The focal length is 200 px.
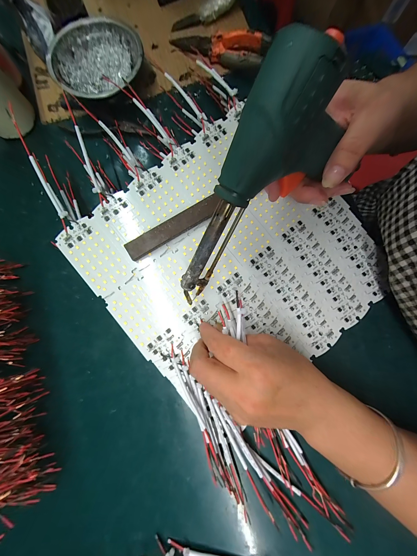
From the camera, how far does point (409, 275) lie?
201 mm

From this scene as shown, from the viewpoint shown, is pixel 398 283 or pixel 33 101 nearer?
pixel 398 283

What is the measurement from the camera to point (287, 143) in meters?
0.119

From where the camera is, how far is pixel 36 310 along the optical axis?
0.263 metres

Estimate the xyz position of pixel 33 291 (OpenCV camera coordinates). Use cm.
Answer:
(-23.0, 1.7, 26.7)

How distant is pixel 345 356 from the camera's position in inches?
9.72

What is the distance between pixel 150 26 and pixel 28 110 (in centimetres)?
23.3

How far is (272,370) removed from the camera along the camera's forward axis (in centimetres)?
15.3

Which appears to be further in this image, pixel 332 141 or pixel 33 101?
pixel 33 101

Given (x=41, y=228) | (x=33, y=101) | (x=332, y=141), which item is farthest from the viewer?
(x=33, y=101)

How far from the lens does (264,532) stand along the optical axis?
0.214 m

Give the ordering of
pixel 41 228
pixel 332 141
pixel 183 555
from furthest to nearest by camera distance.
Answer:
pixel 41 228 → pixel 183 555 → pixel 332 141

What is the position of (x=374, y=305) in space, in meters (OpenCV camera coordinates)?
(0.207, 0.034, 0.254)

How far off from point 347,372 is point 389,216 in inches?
7.22

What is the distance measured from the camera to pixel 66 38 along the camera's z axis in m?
0.277

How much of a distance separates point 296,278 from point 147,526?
0.321m

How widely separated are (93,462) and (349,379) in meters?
0.311

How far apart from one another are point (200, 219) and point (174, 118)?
0.177 m

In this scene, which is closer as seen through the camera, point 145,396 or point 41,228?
point 145,396

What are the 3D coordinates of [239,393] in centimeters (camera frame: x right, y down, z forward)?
(2.3, 8.6, 15.2)

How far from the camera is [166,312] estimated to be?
0.230 metres

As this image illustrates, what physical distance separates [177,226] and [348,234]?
211 mm

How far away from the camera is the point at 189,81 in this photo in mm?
312
